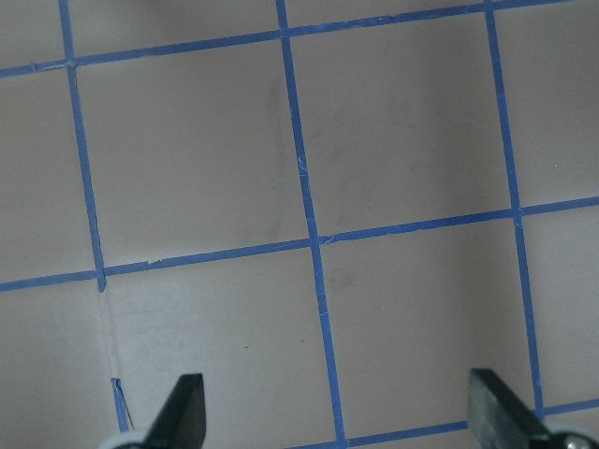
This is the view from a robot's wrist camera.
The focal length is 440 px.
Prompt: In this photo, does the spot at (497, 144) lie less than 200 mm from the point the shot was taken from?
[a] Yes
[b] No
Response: b

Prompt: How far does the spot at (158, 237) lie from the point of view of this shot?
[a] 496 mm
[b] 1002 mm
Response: a

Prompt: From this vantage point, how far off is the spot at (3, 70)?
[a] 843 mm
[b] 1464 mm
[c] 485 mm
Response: c

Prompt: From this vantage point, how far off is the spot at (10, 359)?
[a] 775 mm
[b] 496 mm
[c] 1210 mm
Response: b

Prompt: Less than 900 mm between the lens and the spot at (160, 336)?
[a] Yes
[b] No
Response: a

